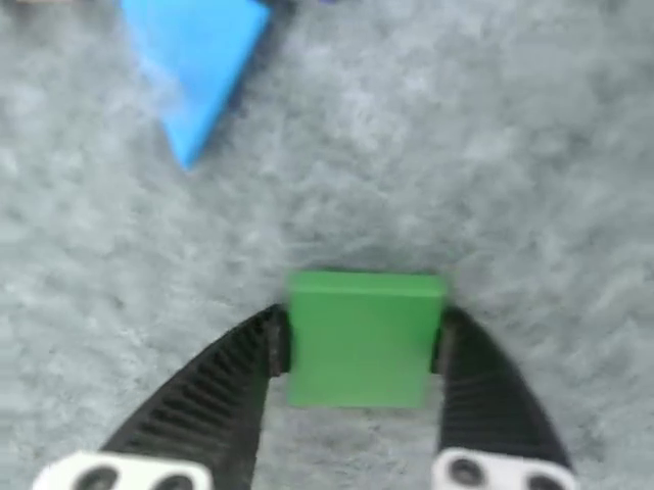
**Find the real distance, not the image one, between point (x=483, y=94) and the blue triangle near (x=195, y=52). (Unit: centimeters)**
I get 5.7 cm.

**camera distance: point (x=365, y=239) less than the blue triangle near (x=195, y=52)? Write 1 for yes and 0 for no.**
0

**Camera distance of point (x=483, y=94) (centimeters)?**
Maybe 9.4 cm.

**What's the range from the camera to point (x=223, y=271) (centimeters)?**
11.0 cm from the camera.

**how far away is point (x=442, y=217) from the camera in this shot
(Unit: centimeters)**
10.5 cm, roughly.

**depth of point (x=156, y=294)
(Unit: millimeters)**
About 113 mm.

